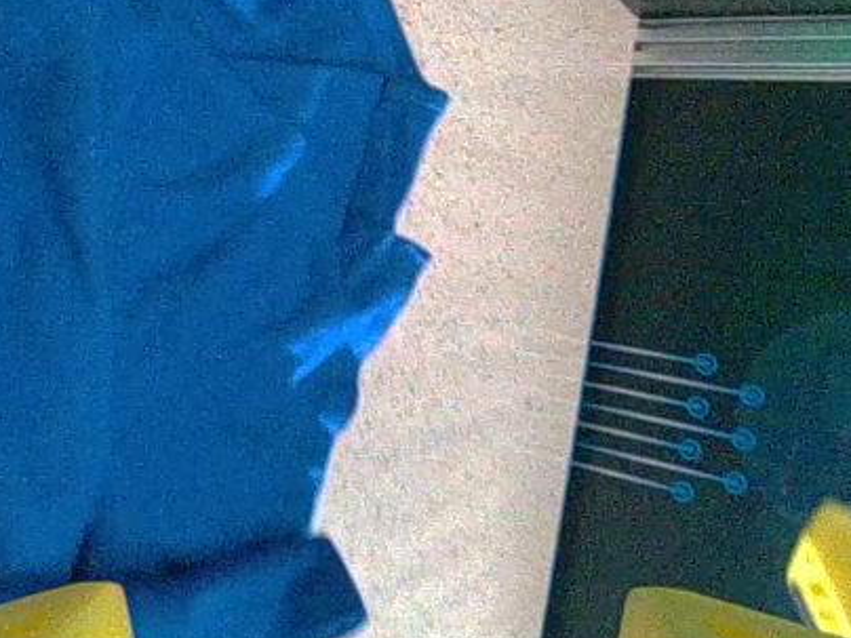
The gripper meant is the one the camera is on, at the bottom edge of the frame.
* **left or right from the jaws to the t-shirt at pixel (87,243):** Left
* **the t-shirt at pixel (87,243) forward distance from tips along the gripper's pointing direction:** 15.4 centimeters
